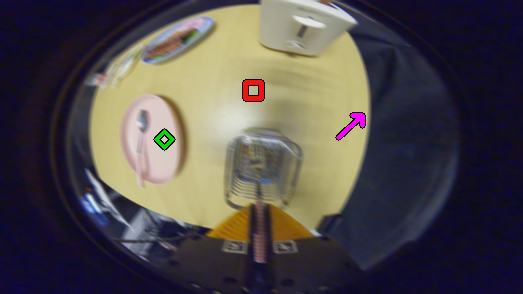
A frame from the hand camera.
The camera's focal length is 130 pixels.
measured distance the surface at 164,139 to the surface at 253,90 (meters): 0.219
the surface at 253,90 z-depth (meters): 0.210
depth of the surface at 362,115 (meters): 0.229
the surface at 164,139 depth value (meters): 0.219
